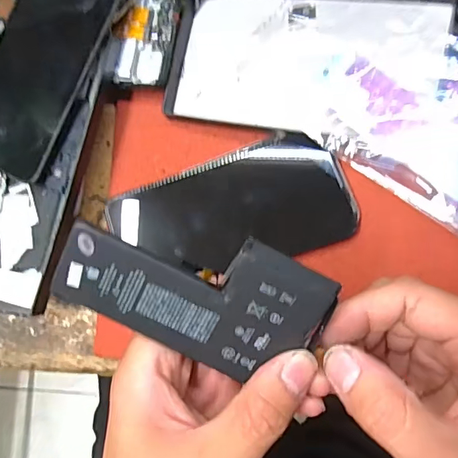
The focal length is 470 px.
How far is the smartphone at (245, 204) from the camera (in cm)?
30.2
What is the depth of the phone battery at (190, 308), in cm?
19.6
